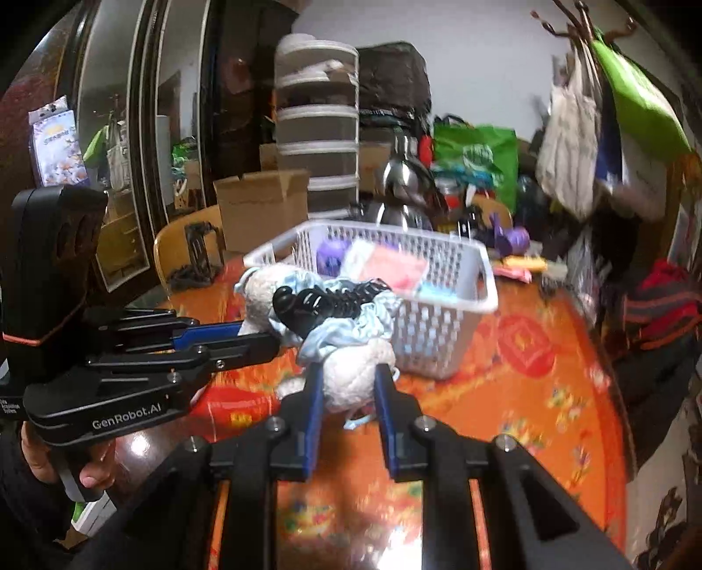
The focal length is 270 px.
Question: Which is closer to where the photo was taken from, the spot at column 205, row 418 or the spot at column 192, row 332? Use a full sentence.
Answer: Depth-wise, of the spot at column 205, row 418 and the spot at column 192, row 332, the nearer is the spot at column 192, row 332.

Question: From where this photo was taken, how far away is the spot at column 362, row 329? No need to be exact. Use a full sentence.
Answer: The spot at column 362, row 329 is at a depth of 0.13 metres.

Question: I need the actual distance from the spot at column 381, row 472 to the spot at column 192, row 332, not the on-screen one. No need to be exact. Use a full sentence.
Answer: The spot at column 381, row 472 and the spot at column 192, row 332 sit about 0.21 metres from each other.

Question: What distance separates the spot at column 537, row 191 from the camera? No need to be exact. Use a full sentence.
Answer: The spot at column 537, row 191 lies at roughly 0.90 metres from the camera.

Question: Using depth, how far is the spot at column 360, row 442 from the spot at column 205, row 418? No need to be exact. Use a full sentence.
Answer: distance from the spot at column 360, row 442 to the spot at column 205, row 418 is roughly 0.19 metres

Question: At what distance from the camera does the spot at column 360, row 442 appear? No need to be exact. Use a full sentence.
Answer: The range from the camera to the spot at column 360, row 442 is 0.26 metres.

